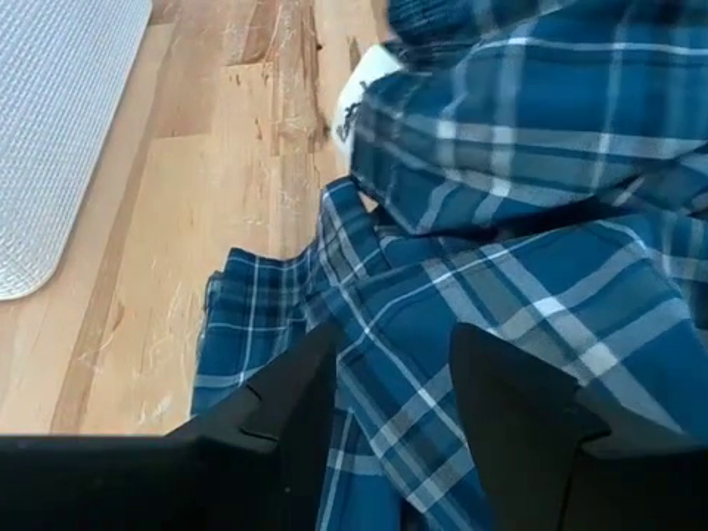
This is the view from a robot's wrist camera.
Q: Of pixel (165, 58) and pixel (593, 49), which lies nearer to the camera?
A: pixel (593, 49)
Q: camera to pixel (511, 427) longer than camera to pixel (39, 425)? Write 1 for yes and 0 for no.
A: 0
Q: From the camera, how far is pixel (5, 412) (millimeters)?
A: 249 millimetres
